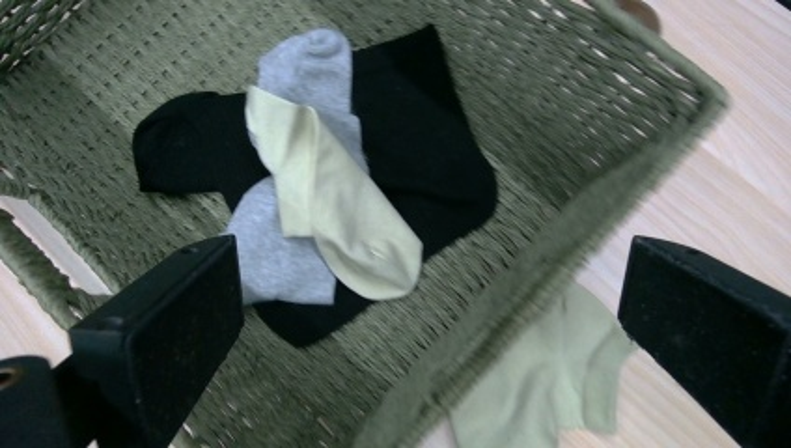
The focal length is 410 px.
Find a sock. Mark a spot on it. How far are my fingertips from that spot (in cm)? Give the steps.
Where the fingertips would meet: pixel (426, 254), depth ≈ 11.2 cm
Sock: pixel (284, 271), depth ≈ 25.8 cm
Forward = object depth - fingertip depth = 25.8 - 11.2 = 14.6 cm
Right of the fingertips ≈ -7.9 cm
Down from the fingertips ≈ 2.1 cm
Straight-line distance = √(forward² + right² + down²) = √(14.6² + (-7.9)² + 2.1²) = 16.7 cm
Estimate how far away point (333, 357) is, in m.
0.272
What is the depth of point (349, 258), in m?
0.250
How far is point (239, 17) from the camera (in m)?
0.310
